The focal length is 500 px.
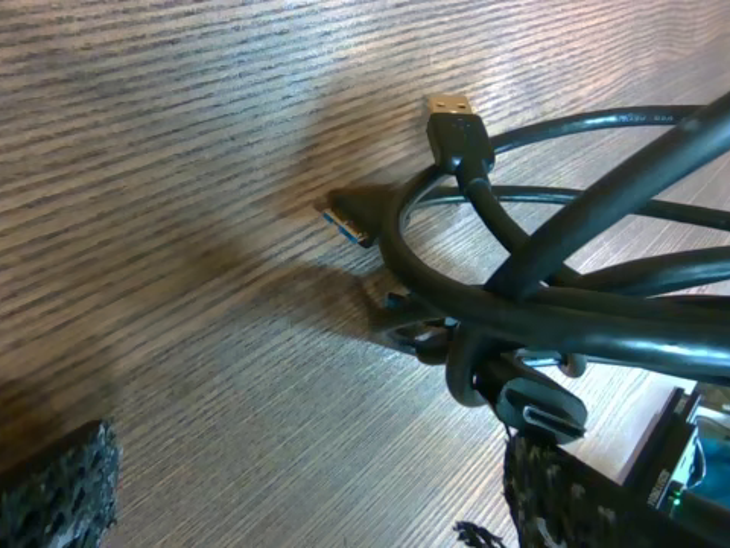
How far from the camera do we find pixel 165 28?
9.4cm

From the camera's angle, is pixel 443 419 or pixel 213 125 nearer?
pixel 213 125

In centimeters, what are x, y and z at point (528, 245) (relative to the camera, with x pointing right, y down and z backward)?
(2.9, -0.5, -9.2)

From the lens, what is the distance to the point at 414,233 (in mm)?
166

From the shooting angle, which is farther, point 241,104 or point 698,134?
point 241,104

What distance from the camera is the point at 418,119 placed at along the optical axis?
0.156 m

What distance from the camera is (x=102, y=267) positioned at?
9.4cm

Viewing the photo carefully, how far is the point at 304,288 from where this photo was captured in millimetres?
134

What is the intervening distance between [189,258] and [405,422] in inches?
4.31

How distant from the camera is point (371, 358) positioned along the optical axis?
0.161m

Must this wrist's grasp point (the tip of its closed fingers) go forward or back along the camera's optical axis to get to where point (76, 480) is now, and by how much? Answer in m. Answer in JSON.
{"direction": "back", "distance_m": 0.018}

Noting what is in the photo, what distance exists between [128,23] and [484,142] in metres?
0.095

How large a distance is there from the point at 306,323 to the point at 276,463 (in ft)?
0.135

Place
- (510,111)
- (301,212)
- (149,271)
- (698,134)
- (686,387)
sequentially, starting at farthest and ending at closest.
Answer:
1. (686,387)
2. (510,111)
3. (301,212)
4. (149,271)
5. (698,134)

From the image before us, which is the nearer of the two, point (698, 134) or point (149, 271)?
point (698, 134)

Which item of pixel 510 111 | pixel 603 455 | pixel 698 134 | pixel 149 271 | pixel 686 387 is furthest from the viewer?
pixel 686 387

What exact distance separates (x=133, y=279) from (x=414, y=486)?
5.69 inches

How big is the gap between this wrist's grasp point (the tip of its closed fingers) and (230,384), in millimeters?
37

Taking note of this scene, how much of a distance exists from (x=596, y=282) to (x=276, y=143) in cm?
7.8

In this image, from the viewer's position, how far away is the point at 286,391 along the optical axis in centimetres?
13.6

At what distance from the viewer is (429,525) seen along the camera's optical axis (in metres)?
0.211

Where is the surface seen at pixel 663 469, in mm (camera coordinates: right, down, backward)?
(256, 168, -446)

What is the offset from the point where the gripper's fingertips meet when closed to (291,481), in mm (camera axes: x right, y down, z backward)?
(-12, 28, -50)

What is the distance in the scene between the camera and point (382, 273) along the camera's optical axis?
0.514 feet

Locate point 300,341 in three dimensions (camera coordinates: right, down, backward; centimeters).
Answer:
(-1.8, 1.9, -13.7)

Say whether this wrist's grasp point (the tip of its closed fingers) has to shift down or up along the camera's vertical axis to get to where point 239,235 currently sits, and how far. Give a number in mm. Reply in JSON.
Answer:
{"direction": "up", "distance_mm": 43}

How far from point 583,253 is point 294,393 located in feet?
0.668
